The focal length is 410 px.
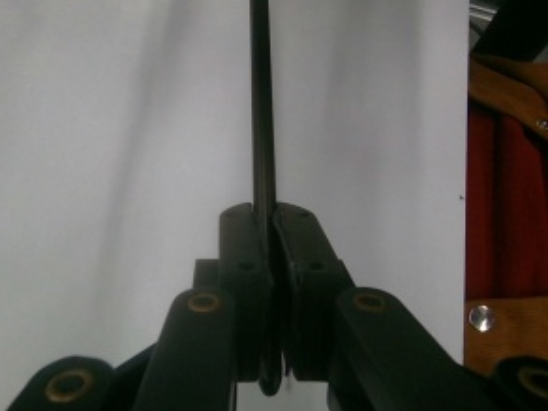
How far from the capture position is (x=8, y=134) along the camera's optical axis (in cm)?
15.9

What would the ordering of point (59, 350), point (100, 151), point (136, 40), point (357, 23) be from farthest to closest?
1. point (357, 23)
2. point (136, 40)
3. point (100, 151)
4. point (59, 350)

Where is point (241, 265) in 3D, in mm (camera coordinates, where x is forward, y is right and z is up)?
(82, -7, -12)

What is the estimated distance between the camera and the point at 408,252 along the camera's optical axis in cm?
18.7

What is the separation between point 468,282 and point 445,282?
0.072 meters

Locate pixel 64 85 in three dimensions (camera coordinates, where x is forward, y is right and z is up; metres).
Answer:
(0.173, -0.094, 0.054)

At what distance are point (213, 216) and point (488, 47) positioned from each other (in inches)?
16.81

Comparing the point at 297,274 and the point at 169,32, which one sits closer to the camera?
the point at 297,274

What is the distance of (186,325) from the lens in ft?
0.210

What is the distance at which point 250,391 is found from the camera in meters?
0.151

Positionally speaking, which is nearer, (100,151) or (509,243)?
(100,151)

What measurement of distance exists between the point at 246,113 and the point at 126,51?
0.211ft

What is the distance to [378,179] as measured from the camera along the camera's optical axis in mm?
196

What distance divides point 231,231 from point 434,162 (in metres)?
0.144

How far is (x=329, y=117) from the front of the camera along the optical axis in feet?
0.662

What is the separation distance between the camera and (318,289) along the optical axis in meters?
0.078

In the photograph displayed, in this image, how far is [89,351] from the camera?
0.461ft

